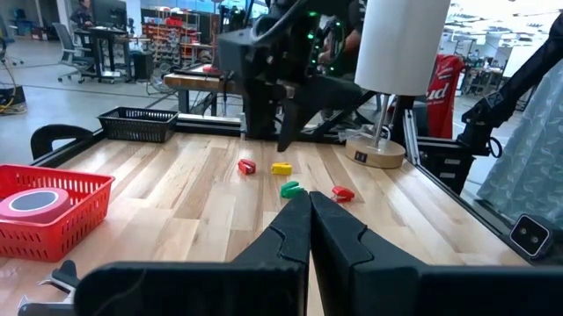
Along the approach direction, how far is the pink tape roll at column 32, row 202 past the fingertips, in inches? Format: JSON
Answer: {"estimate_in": 7.2}
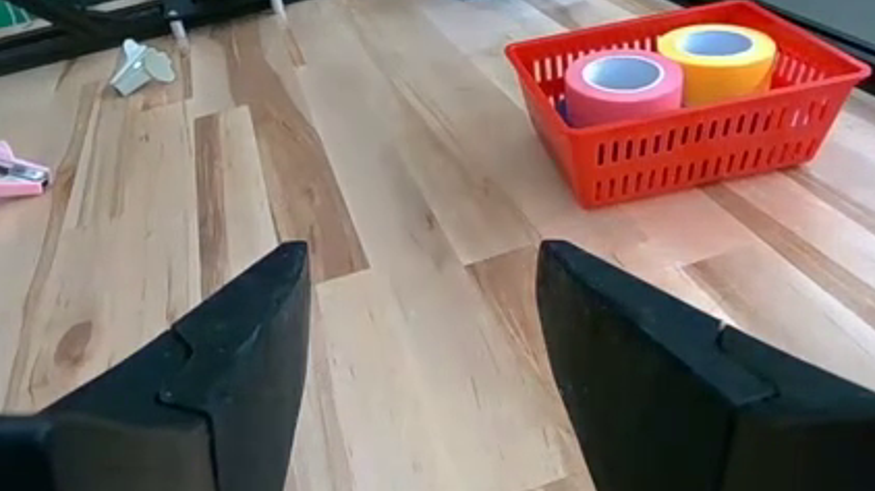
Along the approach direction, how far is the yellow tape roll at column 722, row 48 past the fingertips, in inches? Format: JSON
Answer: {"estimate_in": 10.8}
